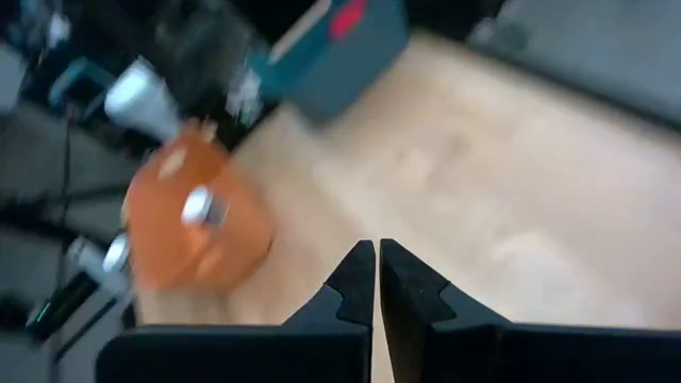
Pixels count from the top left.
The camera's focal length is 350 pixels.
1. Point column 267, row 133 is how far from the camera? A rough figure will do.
693 mm
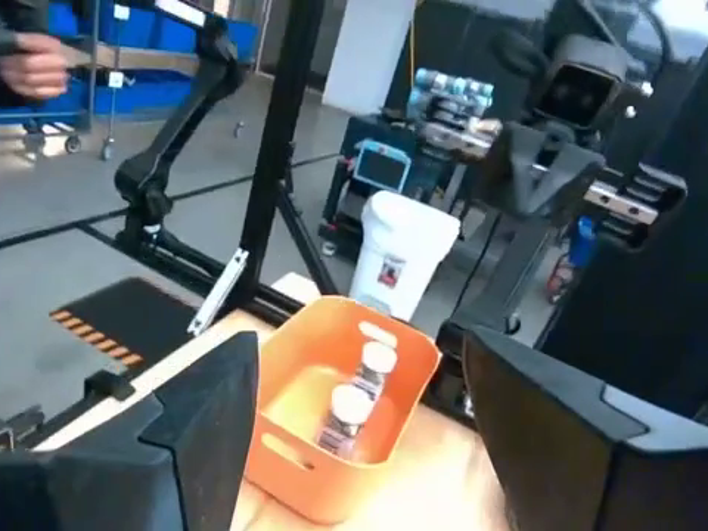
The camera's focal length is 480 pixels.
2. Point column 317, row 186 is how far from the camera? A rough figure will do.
4045 mm
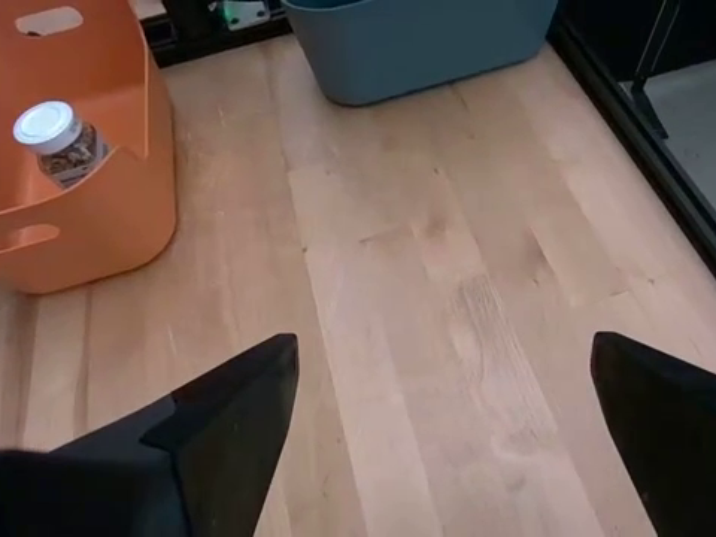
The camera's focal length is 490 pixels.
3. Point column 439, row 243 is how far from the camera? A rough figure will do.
397 mm
